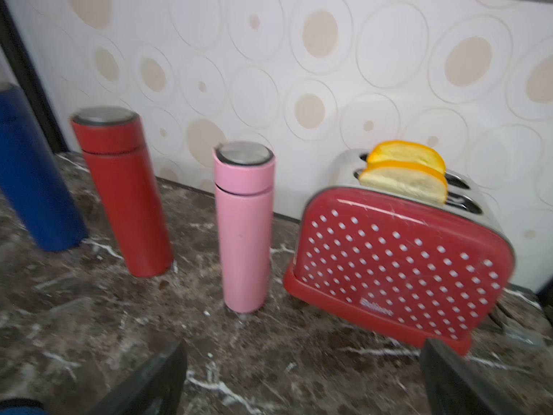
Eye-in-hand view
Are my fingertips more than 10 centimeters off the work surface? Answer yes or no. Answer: Yes.
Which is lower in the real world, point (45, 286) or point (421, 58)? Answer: Point (45, 286).
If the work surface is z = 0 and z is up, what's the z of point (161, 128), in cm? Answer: 10 centimeters.
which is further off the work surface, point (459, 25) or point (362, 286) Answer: Point (459, 25).
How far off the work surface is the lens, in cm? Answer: 33 centimeters.
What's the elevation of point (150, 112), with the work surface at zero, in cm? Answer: 13 centimeters.
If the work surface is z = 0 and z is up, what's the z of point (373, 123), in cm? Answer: 21 centimeters.
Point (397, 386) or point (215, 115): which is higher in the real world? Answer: Point (215, 115).
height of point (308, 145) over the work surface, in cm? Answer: 15 centimeters.
